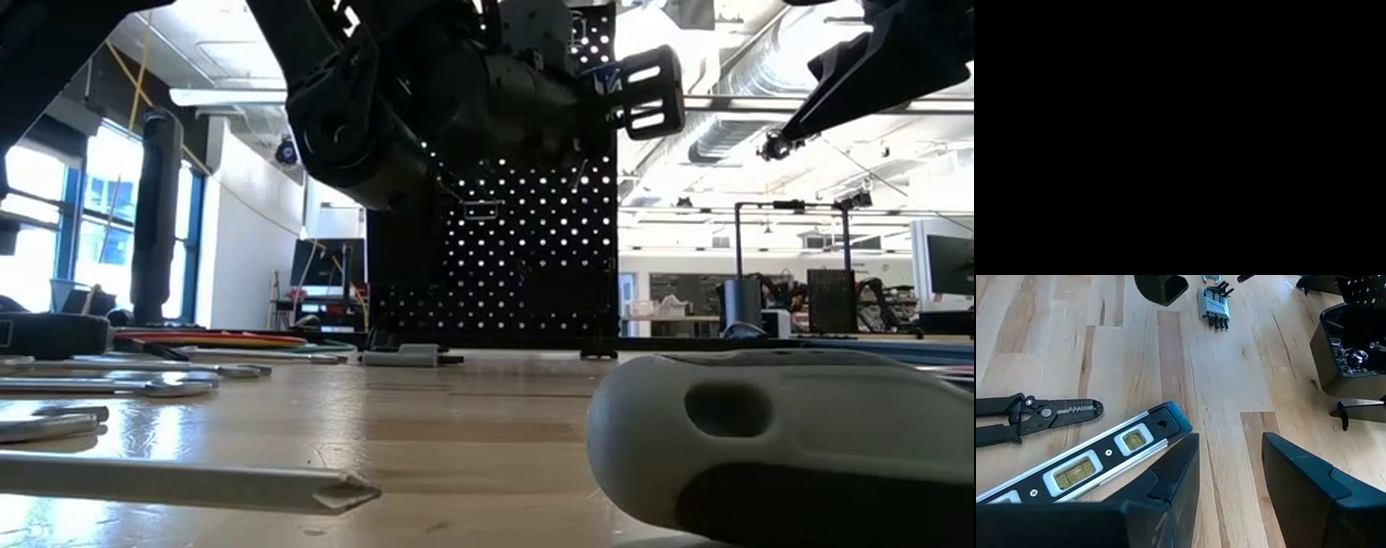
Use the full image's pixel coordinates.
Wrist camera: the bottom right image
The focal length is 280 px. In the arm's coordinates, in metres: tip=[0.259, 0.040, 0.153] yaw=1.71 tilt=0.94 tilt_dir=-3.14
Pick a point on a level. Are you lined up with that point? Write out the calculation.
Level: pixel (1091, 459)
Where the gripper would land if lowered straight down: (1183, 515)
Error right in the picture ≈ -0.086 m
Error up in the picture ≈ 0.040 m
Picture right, in the arm's axes = (cos(yaw), sin(yaw)) = (cos(1.71), sin(1.71)) = (-0.139, 0.990)
Picture up, in the arm's axes = (-sin(yaw), cos(yaw)) = (-0.990, -0.139)
Move = error right × picture right + error up × picture up = -0.086 × (-0.139, 0.990) + 0.040 × (-0.990, -0.139) = (-0.028, -0.091) m
New position = tip + move = (0.259, 0.040) + (-0.028, -0.091) = (0.231, -0.051) m
Length of the move = √((-0.028)² + (-0.091)²) = 0.095 m
Lined up (within 0.02 m)? 0.095 ≥ 0.02, so no
